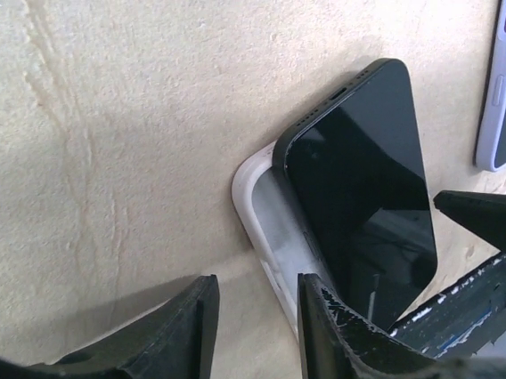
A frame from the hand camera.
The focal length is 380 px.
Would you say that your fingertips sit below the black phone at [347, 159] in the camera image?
yes
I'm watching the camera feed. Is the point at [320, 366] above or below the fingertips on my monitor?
below
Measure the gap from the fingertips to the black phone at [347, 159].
0.060 m
